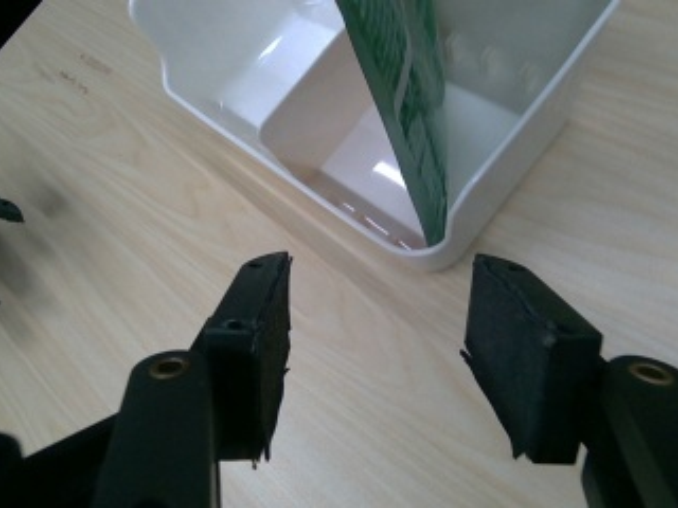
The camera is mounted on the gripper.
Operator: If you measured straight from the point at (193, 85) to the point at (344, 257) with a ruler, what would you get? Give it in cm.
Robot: The point at (193, 85) and the point at (344, 257) are 15.9 cm apart.
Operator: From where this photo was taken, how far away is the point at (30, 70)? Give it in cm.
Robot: The estimated depth of the point at (30, 70) from the camera is 43.4 cm.
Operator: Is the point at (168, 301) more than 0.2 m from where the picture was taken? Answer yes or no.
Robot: Yes
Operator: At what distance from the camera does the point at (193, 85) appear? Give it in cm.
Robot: The point at (193, 85) sits 31.0 cm from the camera.
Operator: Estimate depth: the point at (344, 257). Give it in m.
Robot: The point at (344, 257) lies at roughly 0.271 m from the camera.
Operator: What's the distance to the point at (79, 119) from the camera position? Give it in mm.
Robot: In this image, the depth of the point at (79, 119) is roughly 388 mm.
